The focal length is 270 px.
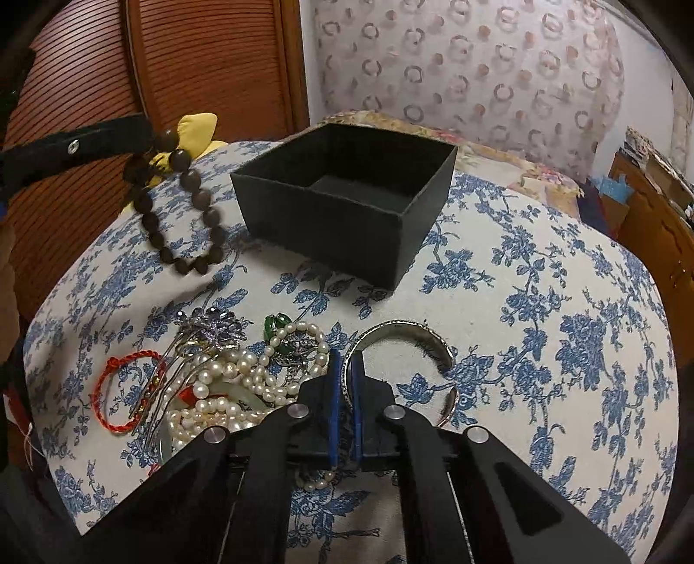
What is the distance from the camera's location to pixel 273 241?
0.637 feet

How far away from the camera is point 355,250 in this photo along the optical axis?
0.152 meters

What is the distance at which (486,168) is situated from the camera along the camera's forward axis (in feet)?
2.915

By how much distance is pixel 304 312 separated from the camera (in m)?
0.158

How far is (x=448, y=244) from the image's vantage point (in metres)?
0.190

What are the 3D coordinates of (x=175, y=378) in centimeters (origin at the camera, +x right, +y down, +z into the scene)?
(-10.0, 5.0, 12.8)

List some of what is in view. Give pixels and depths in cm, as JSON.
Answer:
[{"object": "blue-flowered cloth", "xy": [542, 347], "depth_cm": 13.1}]

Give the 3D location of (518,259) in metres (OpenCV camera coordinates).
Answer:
(0.136, -0.026, 0.178)

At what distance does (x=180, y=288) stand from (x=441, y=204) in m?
0.215

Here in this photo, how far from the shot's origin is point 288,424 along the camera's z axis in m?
0.073

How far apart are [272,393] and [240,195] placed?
0.447 ft

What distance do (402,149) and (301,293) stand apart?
0.504 feet

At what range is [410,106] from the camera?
1593mm

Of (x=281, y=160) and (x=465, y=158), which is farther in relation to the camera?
(x=465, y=158)

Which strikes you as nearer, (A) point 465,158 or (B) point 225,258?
(B) point 225,258

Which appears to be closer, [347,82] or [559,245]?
[559,245]

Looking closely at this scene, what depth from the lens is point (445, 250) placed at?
0.609 feet

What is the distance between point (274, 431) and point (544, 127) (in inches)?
84.50
